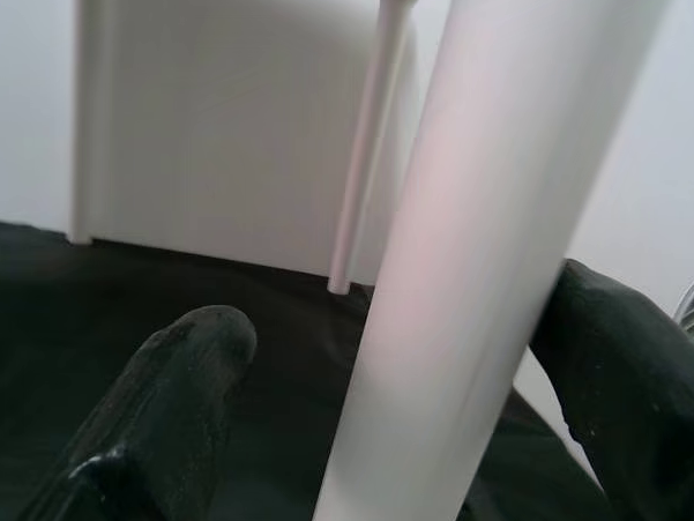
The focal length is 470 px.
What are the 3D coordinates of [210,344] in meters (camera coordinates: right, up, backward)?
(-0.023, -0.015, -0.080)

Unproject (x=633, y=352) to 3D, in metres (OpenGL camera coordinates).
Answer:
(0.040, -0.013, -0.065)

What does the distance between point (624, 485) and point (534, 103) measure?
0.180 ft

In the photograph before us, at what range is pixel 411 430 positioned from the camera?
0.086 meters

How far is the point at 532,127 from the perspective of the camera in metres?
0.068

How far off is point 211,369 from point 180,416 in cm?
1.1

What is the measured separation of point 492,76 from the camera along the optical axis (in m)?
0.069

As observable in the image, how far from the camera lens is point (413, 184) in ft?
0.272

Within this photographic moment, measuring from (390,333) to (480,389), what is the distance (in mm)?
19

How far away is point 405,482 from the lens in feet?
0.298

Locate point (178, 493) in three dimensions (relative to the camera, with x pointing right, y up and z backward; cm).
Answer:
(-2.3, -3.2, -6.4)

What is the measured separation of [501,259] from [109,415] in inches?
2.40

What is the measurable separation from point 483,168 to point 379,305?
1.32 inches

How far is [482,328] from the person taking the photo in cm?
7.9

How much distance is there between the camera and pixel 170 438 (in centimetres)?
6.4

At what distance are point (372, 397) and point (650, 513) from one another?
1.82 inches

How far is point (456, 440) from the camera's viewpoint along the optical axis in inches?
3.49

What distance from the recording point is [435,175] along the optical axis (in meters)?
0.077
